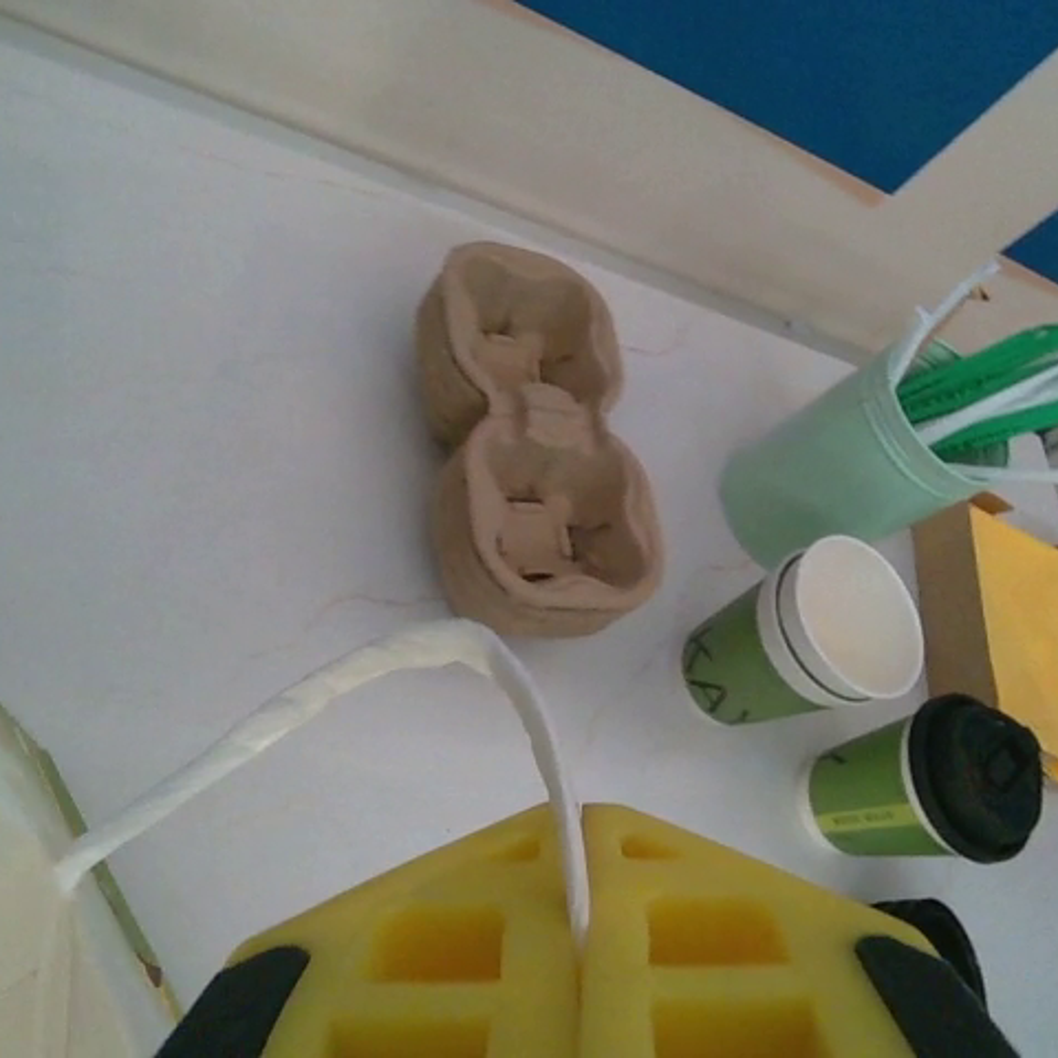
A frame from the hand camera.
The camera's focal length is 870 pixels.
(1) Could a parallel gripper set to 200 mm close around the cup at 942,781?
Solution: Yes.
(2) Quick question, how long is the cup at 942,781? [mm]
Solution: 132 mm.
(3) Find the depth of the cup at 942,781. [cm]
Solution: 44.5 cm.
